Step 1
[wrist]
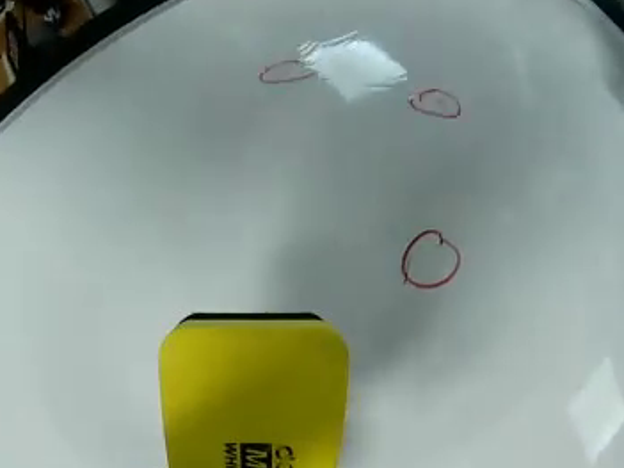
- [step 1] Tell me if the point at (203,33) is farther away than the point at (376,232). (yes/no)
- Yes.
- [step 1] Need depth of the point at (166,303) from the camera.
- Around 8.0 in.
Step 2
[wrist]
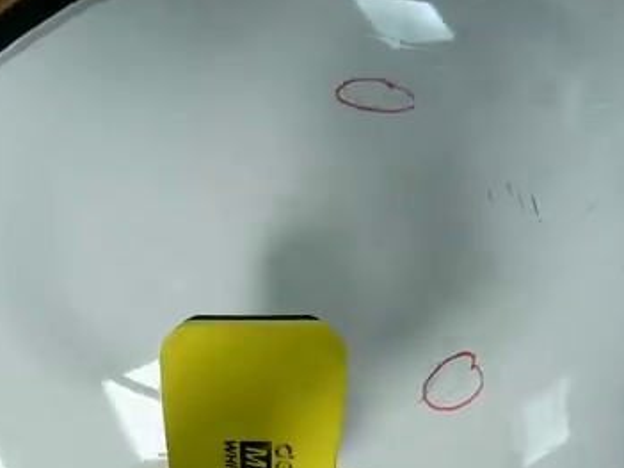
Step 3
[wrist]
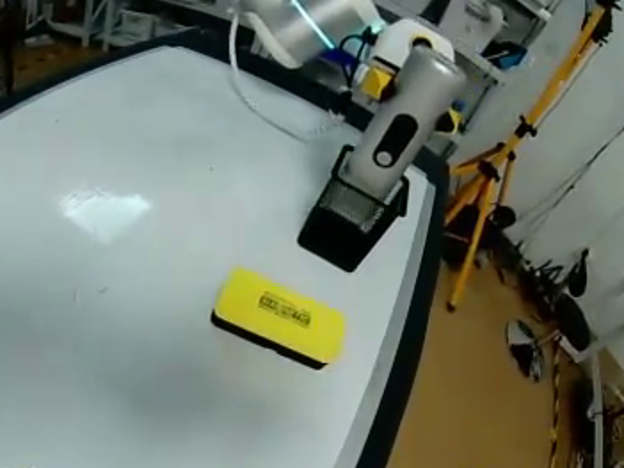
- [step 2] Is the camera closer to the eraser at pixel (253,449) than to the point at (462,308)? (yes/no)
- Yes.
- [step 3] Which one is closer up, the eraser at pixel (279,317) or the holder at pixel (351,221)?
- The eraser, by the look of it.
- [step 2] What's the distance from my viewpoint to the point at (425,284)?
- The camera is 7.5 in from the point at (425,284).
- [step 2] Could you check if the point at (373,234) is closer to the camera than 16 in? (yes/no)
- Yes.
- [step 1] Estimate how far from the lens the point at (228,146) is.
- It's roughly 9.3 in from the lens.
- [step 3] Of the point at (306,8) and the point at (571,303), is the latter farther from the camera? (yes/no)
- Yes.
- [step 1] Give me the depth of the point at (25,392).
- That's 7.1 in.
